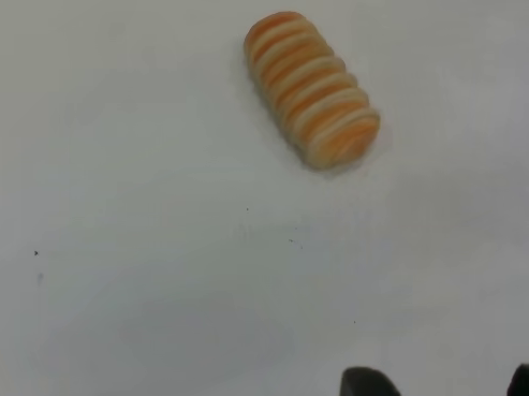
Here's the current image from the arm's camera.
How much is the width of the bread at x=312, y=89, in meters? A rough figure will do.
That'd be about 0.06m.
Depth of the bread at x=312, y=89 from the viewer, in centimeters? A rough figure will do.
About 49cm from the camera.
